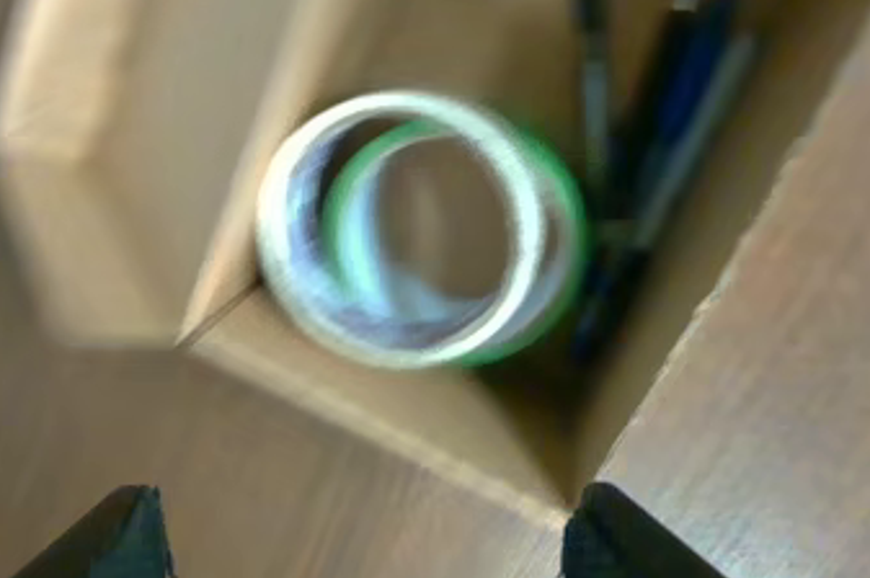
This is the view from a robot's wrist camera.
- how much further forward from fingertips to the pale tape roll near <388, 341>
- 6.6 in
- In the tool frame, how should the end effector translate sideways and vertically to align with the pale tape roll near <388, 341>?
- right by 0.1 in; down by 3.4 in
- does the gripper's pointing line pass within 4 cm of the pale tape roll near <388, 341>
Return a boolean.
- false
